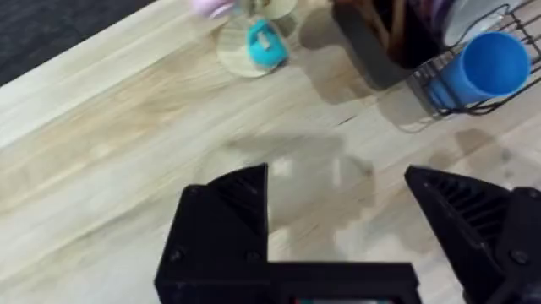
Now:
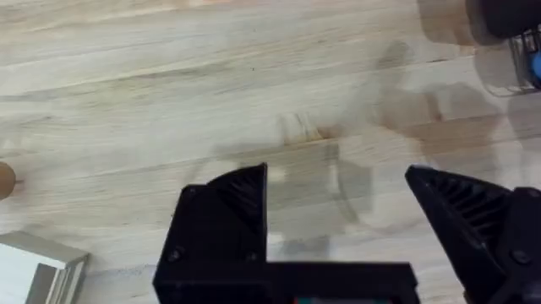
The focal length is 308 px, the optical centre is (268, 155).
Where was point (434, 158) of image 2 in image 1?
[378, 213]
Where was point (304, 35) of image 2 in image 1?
[215, 144]
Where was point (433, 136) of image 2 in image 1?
[369, 192]
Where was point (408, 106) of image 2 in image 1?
[336, 173]
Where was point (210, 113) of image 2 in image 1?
[155, 252]
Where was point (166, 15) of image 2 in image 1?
[80, 175]
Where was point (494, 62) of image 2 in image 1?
[397, 101]
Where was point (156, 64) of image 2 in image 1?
[87, 225]
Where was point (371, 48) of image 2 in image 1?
[281, 132]
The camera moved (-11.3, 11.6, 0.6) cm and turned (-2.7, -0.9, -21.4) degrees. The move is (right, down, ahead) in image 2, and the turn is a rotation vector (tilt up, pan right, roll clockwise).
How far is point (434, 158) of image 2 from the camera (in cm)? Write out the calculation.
Match in image 1: (378, 213)
Lens distortion: small
Corrected for the turn = (378, 213) rotated by (2.7, 0.9, 21.4) degrees = (356, 235)
Shift in x = 356 − 434 = -78 px
Pixels from centre = 356 − 268 = 88 px
Depth = (focal length × move right − pixels from centre × move ahead) ÷ shift = (308 × (-11.3) − 88 × 0.6) ÷ (-78) = (-3480.4 − 52.8) ÷ (-78) = -3533.2 ÷ (-78) = 45.3 cm
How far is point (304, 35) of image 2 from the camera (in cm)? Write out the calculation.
Match in image 1: (215, 144)
Lens distortion: small
Corrected for the turn = (215, 144) rotated by (2.7, 0.9, 21.4) degrees = (230, 112)
Shift in y = 112 − 35 = 77 px
Pixels from centre = 112 − 155 = -43 px
Depth = (focal length × move down − pixels from centre × move ahead) ÷ shift = (308 × 11.6 − (-43) × 0.6) ÷ 77 = (3572.8 − (-25.8)) ÷ 77 = 3598.6 ÷ 77 = 46.7 cm
